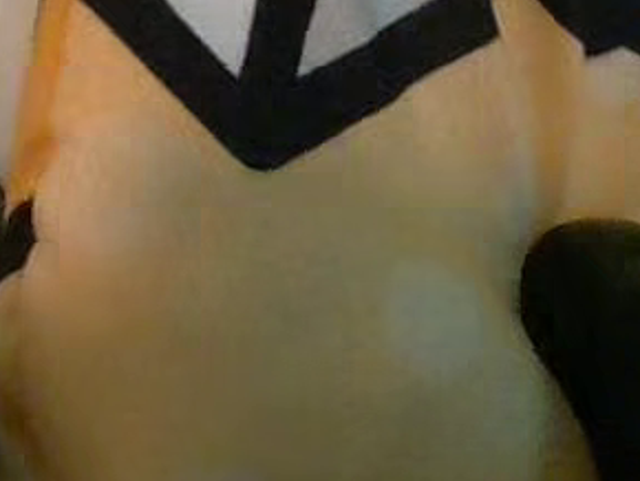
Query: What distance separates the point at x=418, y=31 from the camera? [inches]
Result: 4 in
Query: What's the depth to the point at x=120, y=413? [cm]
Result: 7 cm
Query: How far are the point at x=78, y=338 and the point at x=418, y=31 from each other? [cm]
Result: 5 cm
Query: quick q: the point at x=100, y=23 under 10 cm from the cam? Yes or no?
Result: yes
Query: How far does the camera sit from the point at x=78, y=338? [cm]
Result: 7 cm
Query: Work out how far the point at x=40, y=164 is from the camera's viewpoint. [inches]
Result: 3 in
